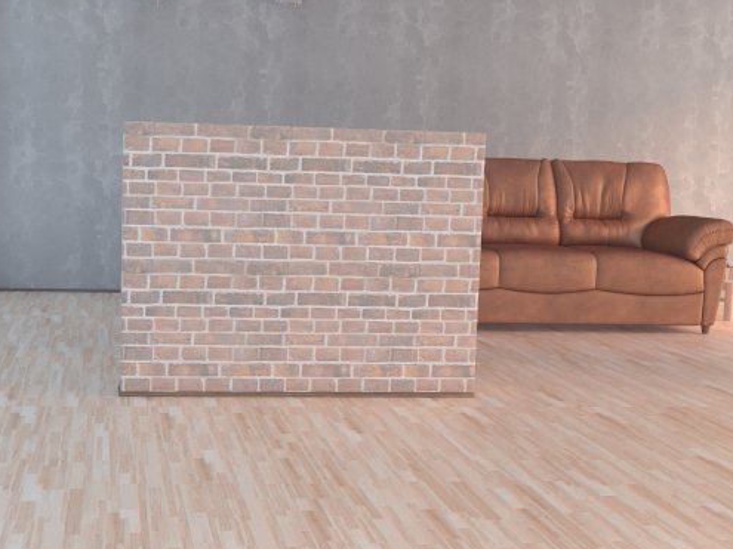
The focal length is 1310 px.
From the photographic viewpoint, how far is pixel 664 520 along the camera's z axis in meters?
3.59

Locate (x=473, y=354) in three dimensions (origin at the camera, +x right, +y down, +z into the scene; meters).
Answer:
(0.43, 0.32, 5.29)

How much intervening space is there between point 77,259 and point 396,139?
3959 millimetres

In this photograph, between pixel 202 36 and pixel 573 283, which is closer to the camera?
pixel 573 283

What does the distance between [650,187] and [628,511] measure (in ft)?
15.7

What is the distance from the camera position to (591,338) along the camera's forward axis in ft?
23.7

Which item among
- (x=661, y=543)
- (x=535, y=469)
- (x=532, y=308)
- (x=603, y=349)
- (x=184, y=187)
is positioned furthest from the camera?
(x=532, y=308)

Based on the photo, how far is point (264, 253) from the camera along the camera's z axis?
16.7ft

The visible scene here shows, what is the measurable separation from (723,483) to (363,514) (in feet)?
3.97

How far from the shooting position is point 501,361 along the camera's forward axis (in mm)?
6263

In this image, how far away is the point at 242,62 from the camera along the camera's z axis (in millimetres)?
8617

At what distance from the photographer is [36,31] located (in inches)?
329

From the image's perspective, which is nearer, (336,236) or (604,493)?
(604,493)

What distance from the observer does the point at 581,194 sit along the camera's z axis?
318 inches

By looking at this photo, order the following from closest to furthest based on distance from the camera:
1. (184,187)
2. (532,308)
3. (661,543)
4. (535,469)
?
1. (661,543)
2. (535,469)
3. (184,187)
4. (532,308)

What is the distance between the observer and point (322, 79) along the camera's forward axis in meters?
8.74

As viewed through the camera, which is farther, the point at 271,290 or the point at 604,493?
the point at 271,290

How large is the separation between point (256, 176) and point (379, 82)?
3899 mm

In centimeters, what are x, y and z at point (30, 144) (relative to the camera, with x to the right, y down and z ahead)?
(-217, -84, 840)

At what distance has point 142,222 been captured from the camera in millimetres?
4986

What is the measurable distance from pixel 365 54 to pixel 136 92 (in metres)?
1.53

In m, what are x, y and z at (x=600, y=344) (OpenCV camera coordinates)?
(1.23, 0.37, 7.00)

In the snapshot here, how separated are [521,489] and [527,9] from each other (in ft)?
18.6
